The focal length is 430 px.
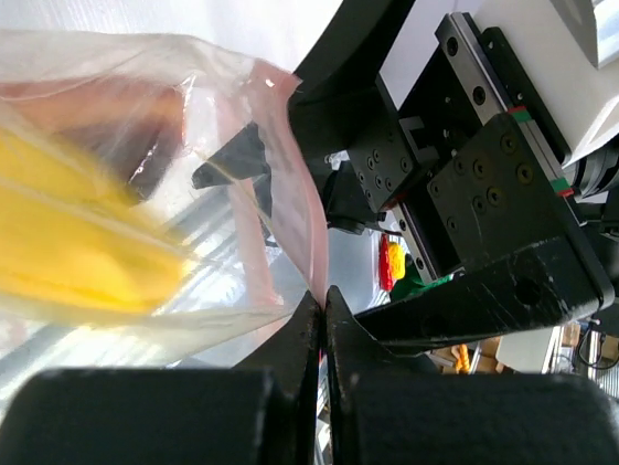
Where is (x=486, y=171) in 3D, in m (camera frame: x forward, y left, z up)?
(0.138, -0.058, 0.020)

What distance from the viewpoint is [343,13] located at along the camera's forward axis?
0.15 meters

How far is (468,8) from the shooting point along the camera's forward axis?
65.0 centimetres

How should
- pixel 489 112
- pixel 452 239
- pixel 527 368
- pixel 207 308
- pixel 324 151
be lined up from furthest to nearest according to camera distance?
1. pixel 527 368
2. pixel 207 308
3. pixel 324 151
4. pixel 452 239
5. pixel 489 112

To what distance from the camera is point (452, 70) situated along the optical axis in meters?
0.15

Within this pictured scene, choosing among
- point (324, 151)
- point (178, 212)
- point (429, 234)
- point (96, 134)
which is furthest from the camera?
point (178, 212)

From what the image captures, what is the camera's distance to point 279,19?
0.50 m

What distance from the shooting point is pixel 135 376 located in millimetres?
34

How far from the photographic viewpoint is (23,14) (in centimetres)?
28.2

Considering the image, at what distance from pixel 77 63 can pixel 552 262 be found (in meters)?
0.33

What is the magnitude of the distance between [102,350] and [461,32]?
37.0cm

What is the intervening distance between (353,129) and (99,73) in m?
0.22

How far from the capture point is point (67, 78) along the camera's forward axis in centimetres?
30.5

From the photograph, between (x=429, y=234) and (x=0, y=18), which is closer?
(x=429, y=234)

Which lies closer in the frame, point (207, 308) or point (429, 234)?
point (429, 234)

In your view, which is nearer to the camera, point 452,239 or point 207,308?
point 452,239

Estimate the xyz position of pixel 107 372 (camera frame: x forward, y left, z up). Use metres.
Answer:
(0.035, 0.016, -0.011)

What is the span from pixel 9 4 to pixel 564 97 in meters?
0.32

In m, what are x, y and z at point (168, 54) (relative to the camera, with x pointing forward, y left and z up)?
(0.363, 0.118, 0.149)

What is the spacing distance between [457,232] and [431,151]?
35 mm

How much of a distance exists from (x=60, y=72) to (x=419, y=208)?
267 mm

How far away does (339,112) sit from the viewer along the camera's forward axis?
186 mm

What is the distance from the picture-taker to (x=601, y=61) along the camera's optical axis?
0.360ft
